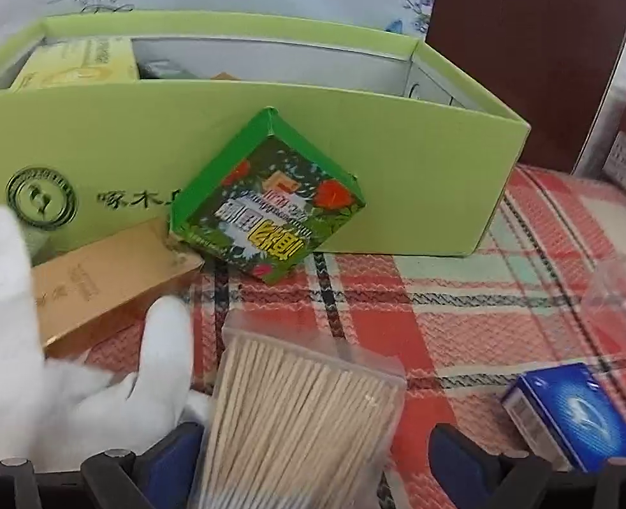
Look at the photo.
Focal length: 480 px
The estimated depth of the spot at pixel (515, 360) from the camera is 215 millimetres.
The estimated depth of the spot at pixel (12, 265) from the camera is 136 millimetres.
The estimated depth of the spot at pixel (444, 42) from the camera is 341 millimetres.
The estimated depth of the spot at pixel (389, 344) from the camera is 205 millimetres.
